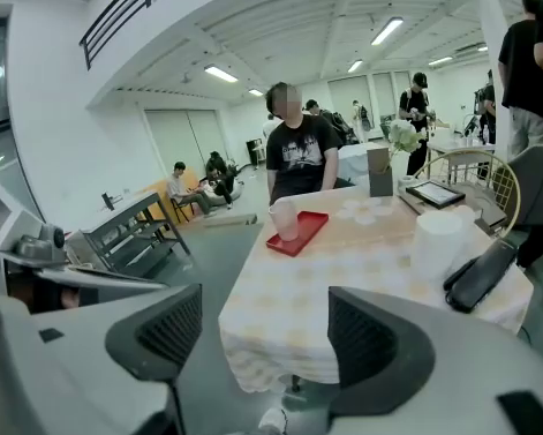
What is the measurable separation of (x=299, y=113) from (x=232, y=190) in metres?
2.576

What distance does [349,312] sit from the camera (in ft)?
0.236

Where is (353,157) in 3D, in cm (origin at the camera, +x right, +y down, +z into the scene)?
(95.6, -67.8, 184.3)

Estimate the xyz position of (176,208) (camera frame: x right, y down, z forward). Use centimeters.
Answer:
(-171.7, -14.3, 291.5)

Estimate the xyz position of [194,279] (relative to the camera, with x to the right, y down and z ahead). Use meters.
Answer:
(-0.661, 0.550, 1.406)

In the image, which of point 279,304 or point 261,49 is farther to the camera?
point 261,49

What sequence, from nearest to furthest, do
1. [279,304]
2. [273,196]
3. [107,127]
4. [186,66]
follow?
[279,304] < [273,196] < [107,127] < [186,66]

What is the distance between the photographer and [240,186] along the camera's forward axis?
3.629 metres

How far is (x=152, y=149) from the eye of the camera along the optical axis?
2.717 m

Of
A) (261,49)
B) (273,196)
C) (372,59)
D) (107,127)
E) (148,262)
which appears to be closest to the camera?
(273,196)

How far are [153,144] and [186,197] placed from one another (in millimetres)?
1256

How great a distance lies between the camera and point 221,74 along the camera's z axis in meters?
2.449

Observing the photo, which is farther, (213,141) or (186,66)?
(213,141)

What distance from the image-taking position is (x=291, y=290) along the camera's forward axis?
0.347 m

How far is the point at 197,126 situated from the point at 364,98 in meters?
5.289

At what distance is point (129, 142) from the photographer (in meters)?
2.258

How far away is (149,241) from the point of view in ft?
5.686

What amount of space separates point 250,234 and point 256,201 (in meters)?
1.422

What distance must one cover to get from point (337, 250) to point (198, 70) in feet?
12.564

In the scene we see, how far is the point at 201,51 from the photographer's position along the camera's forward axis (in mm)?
1861

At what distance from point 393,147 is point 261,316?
67.5 centimetres

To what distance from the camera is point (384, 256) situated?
0.346m
